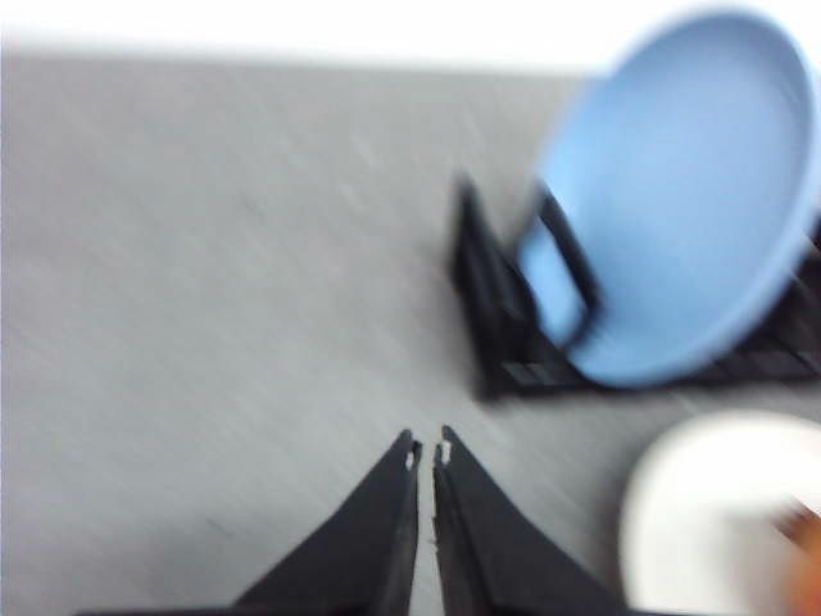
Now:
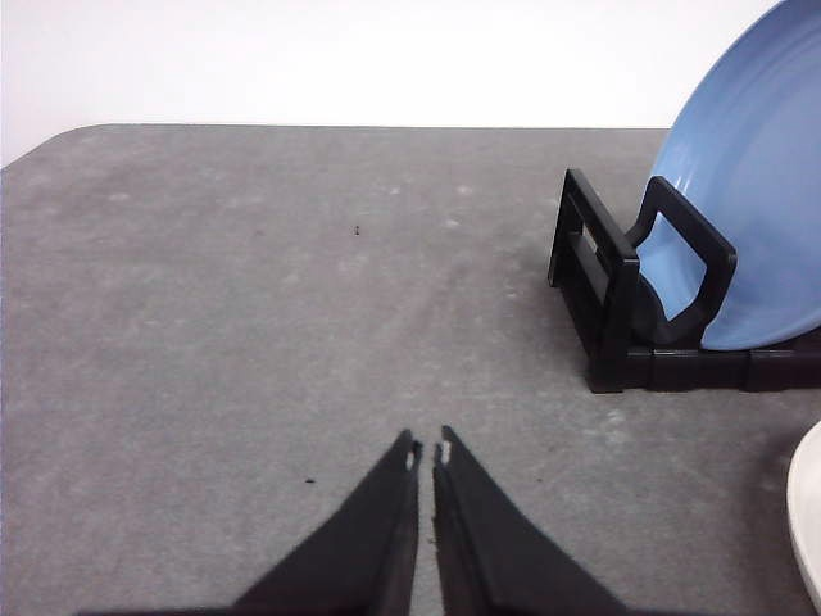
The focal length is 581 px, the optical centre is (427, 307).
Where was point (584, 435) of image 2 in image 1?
hidden
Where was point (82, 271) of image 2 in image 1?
out of view
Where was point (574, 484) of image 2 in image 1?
hidden
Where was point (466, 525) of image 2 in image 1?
on the gripper
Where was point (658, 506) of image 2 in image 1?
hidden
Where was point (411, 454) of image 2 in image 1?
on the gripper
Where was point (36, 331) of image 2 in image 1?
out of view
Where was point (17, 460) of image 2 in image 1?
out of view
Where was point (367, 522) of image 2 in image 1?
on the gripper
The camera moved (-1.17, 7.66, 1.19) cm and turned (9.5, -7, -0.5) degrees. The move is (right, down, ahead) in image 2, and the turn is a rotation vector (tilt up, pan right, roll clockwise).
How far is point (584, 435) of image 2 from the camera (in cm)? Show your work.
In image 1: hidden, so can't triangulate
Depth by eye ≈ 28.2 cm
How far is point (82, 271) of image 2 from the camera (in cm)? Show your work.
In image 1: out of view, so can't triangulate
Depth by eye ≈ 40.3 cm
